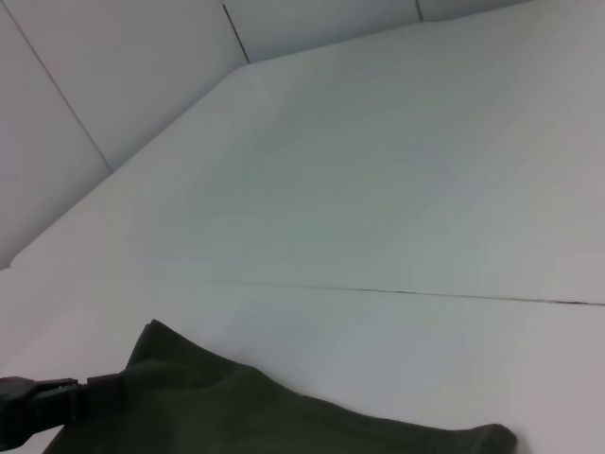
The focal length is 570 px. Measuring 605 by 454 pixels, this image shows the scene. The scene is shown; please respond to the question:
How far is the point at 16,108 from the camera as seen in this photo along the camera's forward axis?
31.83 inches

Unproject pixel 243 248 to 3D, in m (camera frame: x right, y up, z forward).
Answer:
(-0.063, -0.019, 0.560)

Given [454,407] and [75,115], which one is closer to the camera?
[454,407]

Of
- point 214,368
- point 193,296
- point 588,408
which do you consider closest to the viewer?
point 588,408

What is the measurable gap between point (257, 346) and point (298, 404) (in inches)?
2.96

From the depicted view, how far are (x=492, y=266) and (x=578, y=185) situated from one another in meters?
0.102

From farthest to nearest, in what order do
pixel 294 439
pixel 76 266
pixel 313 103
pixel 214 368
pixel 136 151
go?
pixel 136 151 → pixel 313 103 → pixel 76 266 → pixel 214 368 → pixel 294 439

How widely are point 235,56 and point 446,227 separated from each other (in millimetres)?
793

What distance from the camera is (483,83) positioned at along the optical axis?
0.649 metres

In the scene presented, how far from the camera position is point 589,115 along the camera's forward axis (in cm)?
50.9

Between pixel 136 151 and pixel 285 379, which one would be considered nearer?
pixel 285 379

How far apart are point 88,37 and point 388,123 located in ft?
1.692

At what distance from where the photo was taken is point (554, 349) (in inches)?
12.87

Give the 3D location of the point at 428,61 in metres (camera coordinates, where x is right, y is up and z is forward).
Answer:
(0.162, 0.225, 0.771)

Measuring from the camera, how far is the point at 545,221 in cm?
41.8

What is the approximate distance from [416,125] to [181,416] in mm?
398

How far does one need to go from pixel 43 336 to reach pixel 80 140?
40.9cm

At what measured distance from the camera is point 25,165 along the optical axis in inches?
32.48

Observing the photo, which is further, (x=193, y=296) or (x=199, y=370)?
(x=193, y=296)

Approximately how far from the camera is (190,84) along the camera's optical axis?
1054mm

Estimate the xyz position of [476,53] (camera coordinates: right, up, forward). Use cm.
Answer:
(21.3, 22.1, 72.6)

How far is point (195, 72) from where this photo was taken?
1059 millimetres

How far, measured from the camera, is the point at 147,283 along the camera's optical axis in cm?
57.7
